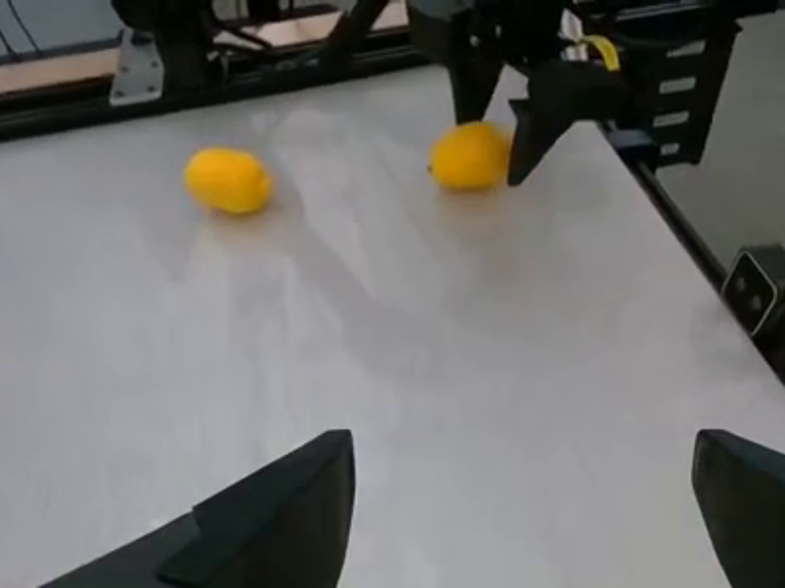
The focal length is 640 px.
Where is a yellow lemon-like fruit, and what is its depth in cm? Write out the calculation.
Position in the image: (228, 177)
Endpoints: (185, 169), (271, 190)
Size in the image = √((271 − 185)² + (190 − 169)²) = 89 px
Real size ≈ 6.8 cm
Distance from the camera = focal length × real size ÷ size in the image = 640 × 6.8 ÷ 89 = 48.9 cm
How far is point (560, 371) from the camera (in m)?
0.405
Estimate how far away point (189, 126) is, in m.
0.614
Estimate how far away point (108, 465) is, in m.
0.379
